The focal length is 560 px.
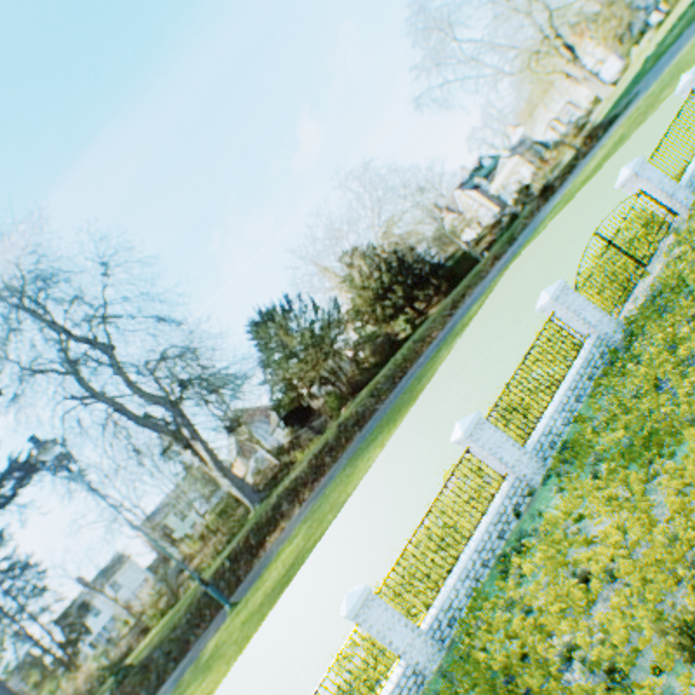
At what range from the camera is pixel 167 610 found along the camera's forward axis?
6157 cm

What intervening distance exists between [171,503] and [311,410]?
66.8ft

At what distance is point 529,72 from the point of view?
192 feet

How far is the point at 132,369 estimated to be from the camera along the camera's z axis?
6376 cm

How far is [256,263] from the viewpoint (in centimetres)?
6548

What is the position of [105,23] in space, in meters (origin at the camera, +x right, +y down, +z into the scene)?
(-23.53, -31.06, 54.31)

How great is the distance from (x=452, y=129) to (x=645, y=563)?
195 feet

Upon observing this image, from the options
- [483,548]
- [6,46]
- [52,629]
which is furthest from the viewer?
[52,629]

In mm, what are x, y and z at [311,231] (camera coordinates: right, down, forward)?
(-4347, -13207, 65463)

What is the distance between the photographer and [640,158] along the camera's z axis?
1980 cm

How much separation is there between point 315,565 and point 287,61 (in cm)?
4966

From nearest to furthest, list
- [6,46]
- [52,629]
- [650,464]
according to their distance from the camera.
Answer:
[650,464]
[6,46]
[52,629]

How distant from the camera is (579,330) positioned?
56.7ft

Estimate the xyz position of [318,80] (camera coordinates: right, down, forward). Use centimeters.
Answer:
(-324, -2774, 6033)

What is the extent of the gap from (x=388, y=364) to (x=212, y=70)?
37.0 meters

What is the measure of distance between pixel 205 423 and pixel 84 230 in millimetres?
25668

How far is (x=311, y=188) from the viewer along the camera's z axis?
210ft

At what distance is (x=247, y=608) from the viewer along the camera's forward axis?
63655 millimetres

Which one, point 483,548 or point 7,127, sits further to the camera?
point 7,127

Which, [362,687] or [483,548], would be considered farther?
[362,687]

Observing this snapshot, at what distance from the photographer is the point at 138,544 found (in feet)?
205

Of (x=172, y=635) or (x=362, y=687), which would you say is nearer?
(x=362, y=687)

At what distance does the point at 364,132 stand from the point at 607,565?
59.2 metres
